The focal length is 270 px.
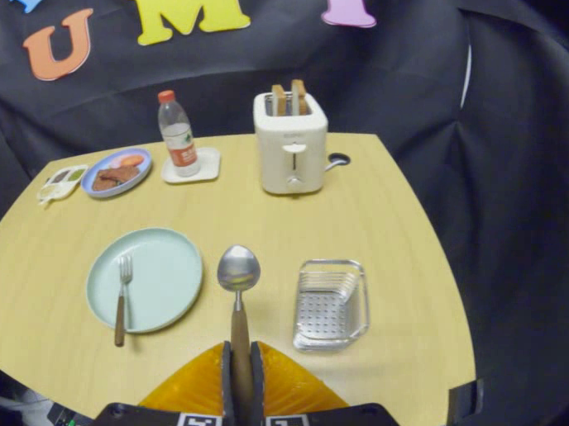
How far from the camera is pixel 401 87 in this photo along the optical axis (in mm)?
703

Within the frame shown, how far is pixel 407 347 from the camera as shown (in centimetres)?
29.0

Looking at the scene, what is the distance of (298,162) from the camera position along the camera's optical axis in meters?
0.46

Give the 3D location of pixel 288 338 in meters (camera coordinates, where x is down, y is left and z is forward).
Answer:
(0.186, -0.010, 0.313)

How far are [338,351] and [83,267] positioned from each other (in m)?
0.46

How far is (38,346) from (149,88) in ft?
2.72

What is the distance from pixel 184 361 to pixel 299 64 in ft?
2.74

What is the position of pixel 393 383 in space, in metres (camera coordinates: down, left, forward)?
(0.242, -0.151, 0.250)

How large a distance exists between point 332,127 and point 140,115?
24.65 inches

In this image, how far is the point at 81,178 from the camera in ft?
1.88

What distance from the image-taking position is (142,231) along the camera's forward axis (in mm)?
416

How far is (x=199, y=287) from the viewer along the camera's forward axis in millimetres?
349

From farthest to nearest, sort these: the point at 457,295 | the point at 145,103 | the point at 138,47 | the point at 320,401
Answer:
the point at 145,103, the point at 138,47, the point at 457,295, the point at 320,401

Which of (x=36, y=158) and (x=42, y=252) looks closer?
(x=42, y=252)

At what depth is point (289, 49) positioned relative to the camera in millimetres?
622

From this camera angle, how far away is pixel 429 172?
91.4 centimetres

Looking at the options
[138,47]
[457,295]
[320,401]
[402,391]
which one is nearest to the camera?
[320,401]

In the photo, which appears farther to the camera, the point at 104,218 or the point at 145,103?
the point at 145,103

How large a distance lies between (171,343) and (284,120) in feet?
1.42

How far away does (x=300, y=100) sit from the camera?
0.45 meters

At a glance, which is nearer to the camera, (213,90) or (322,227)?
(322,227)

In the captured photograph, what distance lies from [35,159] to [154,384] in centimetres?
116.3

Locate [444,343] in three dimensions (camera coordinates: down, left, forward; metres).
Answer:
(0.205, -0.243, 0.287)
